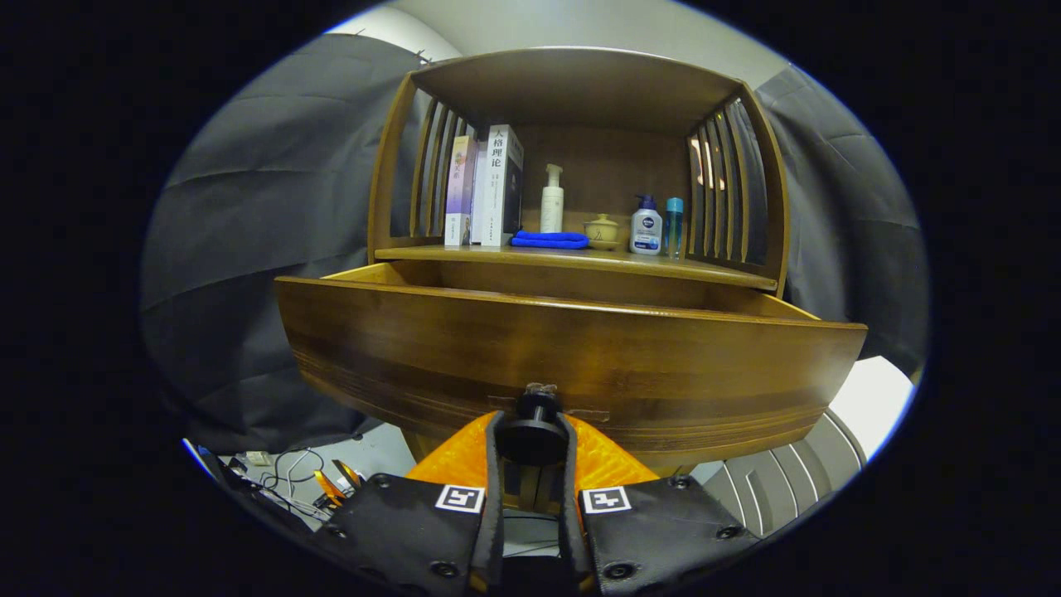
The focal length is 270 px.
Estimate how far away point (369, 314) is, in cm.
15.6
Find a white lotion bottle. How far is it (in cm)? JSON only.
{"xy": [550, 193], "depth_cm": 49.0}
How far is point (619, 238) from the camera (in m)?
0.585
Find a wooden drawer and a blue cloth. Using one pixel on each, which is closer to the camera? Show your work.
Wooden drawer: at (690, 363), depth ~ 13.2 cm
Blue cloth: at (528, 239), depth ~ 46.2 cm
Compare the depths: 13.2 < 46.2
Answer: wooden drawer
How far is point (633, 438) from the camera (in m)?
0.153
